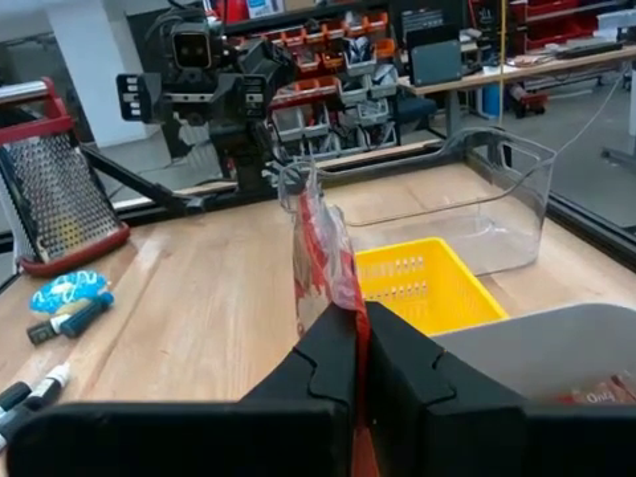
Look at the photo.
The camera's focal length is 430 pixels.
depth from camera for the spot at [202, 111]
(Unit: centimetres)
54.1 cm
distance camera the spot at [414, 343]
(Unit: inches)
3.0 in
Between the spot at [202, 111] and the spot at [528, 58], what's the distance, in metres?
2.315 m
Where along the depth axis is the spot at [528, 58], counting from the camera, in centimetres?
229.9 cm
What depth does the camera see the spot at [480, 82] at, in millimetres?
2101 mm
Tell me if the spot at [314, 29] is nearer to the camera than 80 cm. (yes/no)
no
